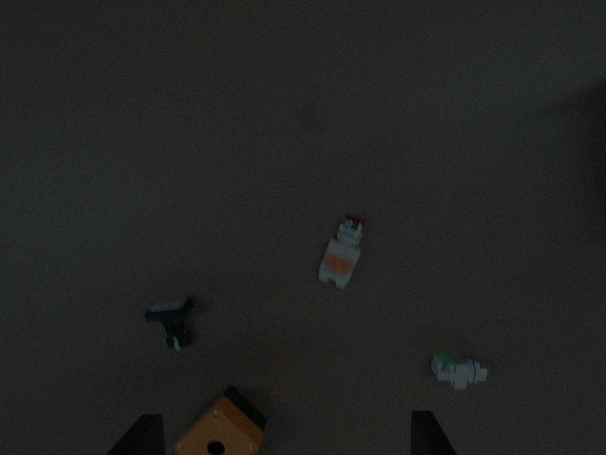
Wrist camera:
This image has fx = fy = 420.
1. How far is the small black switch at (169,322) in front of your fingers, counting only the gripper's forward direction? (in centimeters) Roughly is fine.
33 cm
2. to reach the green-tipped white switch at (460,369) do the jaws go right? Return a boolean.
true
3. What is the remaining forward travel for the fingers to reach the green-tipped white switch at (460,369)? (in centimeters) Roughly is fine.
32 cm
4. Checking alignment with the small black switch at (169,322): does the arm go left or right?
left
